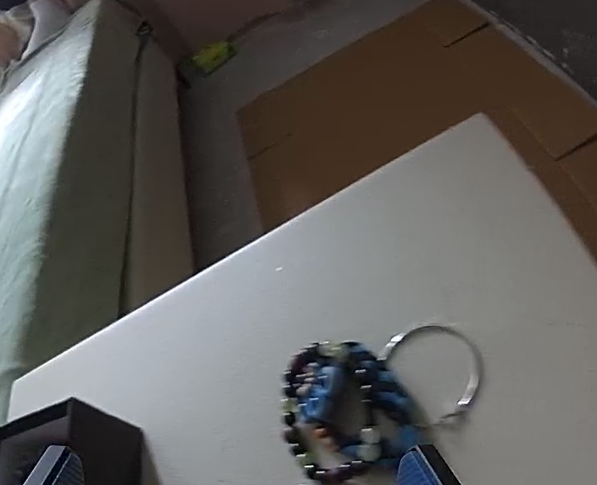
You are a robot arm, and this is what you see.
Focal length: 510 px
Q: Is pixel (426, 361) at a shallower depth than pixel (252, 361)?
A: Yes
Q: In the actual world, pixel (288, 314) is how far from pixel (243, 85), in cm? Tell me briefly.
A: About 126.7 cm apart.
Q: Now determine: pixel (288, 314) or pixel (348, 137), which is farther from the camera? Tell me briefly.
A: I'd go with pixel (348, 137).
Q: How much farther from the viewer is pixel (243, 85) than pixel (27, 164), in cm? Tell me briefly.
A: Close to 68.9 cm.
